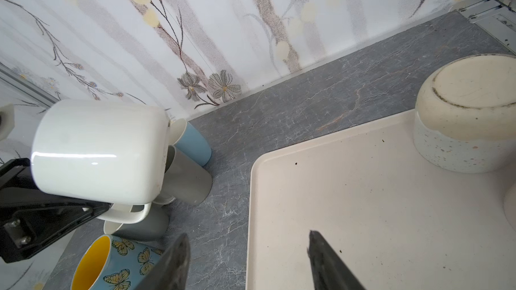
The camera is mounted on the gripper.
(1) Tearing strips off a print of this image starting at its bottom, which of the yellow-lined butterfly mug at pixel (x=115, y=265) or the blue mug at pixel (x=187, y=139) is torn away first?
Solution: The yellow-lined butterfly mug
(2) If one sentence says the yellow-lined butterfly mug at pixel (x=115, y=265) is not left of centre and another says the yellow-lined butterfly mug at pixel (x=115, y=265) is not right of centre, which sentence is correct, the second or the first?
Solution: The second
